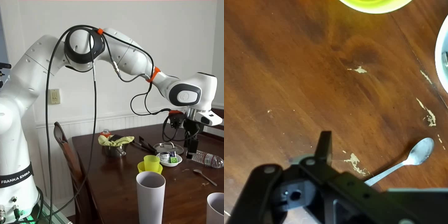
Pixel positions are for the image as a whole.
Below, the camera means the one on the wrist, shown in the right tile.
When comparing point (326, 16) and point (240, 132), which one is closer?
point (326, 16)

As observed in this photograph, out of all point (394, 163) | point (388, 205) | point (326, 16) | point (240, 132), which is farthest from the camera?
point (394, 163)

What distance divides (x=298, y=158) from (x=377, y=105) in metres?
0.127

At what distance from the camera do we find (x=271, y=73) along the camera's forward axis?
283 mm

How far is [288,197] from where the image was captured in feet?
0.372

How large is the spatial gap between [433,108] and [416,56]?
75 millimetres

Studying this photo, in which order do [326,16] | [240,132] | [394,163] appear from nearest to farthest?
[326,16], [240,132], [394,163]

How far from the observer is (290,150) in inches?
12.01

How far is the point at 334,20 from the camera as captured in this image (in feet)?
0.898

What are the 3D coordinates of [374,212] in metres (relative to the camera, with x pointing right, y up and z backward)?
(0.012, -0.033, -0.073)

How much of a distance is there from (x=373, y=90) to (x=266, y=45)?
0.141 metres

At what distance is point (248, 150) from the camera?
0.302 meters

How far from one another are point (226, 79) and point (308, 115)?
0.343 ft

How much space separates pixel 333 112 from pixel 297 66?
0.072 meters

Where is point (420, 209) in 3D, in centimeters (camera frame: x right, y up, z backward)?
(3.1, -3.6, -8.3)

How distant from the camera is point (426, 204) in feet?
0.280

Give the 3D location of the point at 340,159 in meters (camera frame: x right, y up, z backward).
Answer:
(0.006, -0.065, -0.313)

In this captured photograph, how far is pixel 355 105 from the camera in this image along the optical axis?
297mm

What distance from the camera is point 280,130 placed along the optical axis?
0.298 m

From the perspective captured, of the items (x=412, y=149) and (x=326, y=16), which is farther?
(x=412, y=149)

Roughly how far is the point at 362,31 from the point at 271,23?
107 millimetres

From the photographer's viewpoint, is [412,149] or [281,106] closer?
[281,106]
